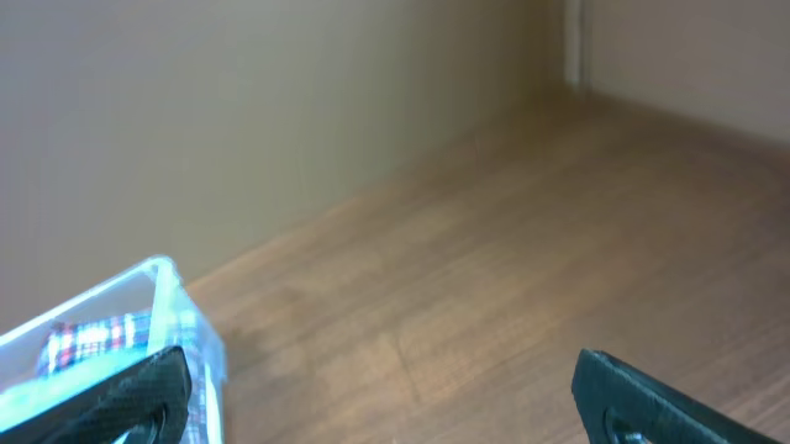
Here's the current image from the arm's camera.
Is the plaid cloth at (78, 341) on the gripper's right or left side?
left
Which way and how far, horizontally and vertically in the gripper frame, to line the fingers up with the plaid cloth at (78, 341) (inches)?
12.2 inches left, then 7.8 inches down
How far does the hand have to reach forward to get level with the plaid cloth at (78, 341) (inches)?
around 9.1 inches
